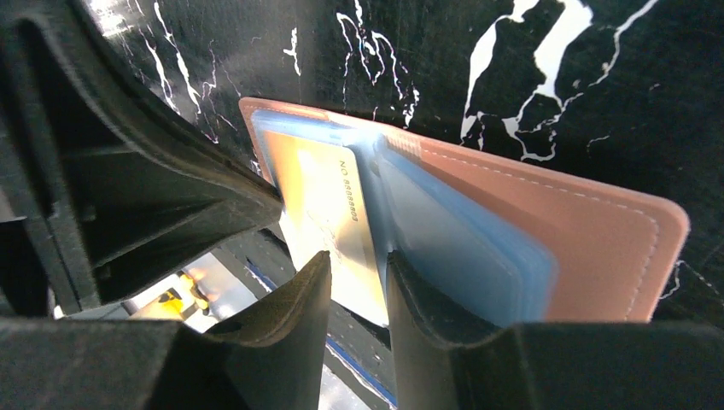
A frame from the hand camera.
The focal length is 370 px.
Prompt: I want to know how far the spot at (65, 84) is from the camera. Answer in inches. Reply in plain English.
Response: Somewhere near 3.3 in.

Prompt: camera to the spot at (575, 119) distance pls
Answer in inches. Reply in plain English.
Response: Somewhere near 3.0 in.

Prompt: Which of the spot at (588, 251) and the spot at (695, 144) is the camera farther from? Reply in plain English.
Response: That's the spot at (588, 251).

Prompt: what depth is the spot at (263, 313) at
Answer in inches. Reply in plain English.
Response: Approximately 3.3 in.

